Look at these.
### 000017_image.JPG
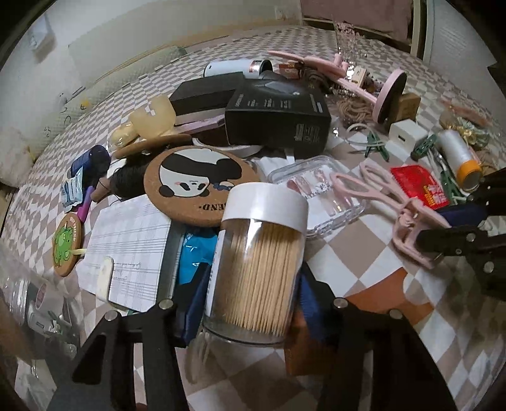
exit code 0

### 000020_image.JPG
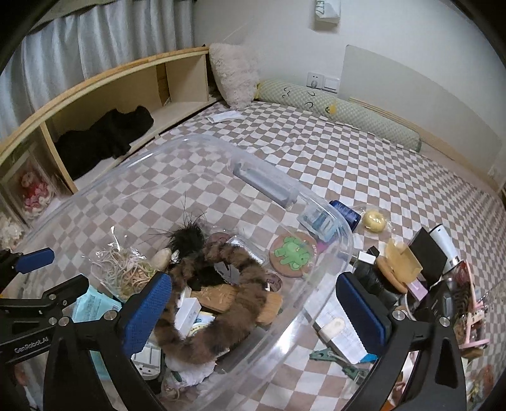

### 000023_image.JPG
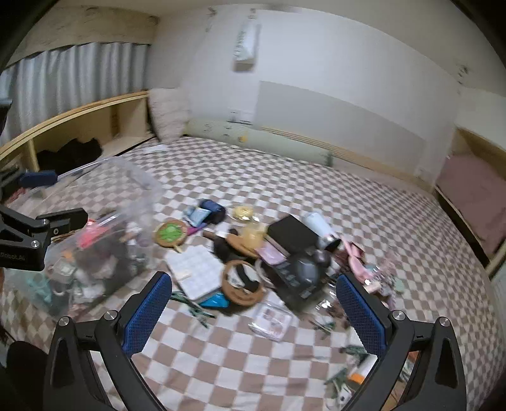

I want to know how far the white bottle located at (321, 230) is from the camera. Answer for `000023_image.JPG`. Approx. 20.5 in.
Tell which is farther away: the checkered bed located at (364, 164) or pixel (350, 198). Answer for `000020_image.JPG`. The checkered bed located at (364, 164).
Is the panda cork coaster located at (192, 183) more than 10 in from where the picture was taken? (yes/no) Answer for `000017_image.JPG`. No.
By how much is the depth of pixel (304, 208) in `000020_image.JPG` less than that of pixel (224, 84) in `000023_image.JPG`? 31.2 in.
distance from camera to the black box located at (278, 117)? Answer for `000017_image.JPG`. Approx. 6.3 in.
